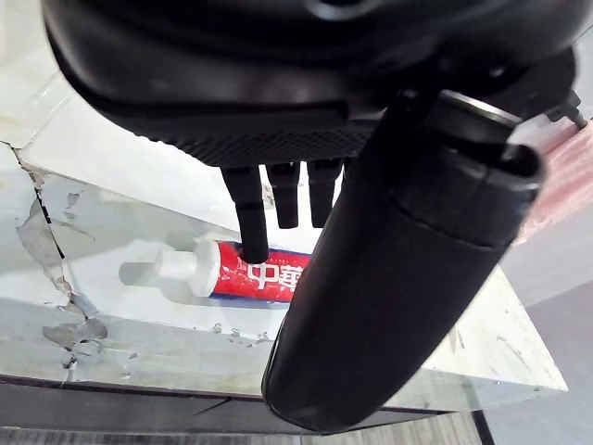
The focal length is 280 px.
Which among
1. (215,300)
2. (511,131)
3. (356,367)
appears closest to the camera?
(511,131)

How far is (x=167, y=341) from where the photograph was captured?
19.5 cm

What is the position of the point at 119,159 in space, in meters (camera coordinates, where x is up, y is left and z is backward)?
(0.060, 0.158, -0.235)

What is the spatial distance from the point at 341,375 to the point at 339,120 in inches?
2.32

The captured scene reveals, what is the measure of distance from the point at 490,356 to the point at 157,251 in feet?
1.42

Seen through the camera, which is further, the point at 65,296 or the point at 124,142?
the point at 124,142

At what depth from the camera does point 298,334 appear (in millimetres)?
69

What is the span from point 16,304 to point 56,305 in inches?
0.71

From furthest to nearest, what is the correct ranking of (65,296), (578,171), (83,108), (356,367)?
(578,171), (83,108), (65,296), (356,367)

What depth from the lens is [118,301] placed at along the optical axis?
17.2cm

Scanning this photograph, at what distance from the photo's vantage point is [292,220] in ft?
0.53

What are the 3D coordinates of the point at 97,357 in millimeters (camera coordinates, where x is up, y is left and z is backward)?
(-90, 151, -201)

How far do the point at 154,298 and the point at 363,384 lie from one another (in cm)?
16.3

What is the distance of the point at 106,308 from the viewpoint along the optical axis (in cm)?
16.6

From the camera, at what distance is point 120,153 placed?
239 millimetres

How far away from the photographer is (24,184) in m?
0.18

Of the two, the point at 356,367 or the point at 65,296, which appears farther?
the point at 65,296

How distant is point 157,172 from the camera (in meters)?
0.25

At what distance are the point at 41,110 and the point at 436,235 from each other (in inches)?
11.69

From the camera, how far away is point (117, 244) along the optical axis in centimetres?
19.0

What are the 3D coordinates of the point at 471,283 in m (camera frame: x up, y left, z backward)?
(-0.009, -0.029, -0.050)

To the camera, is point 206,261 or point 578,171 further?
point 578,171
